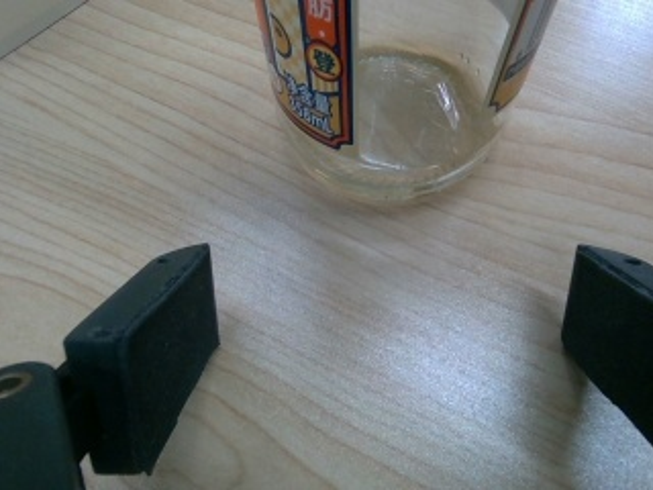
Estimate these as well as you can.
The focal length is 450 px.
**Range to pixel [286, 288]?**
Approximately 108mm

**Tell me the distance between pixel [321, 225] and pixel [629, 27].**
Approximately 128mm

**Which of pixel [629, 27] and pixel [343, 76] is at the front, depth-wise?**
Pixel [343, 76]

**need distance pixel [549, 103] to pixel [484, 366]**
Approximately 84mm

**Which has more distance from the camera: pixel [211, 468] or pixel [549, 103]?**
Pixel [549, 103]

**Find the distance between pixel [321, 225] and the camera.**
Approximately 115mm

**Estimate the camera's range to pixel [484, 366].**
Approximately 96mm

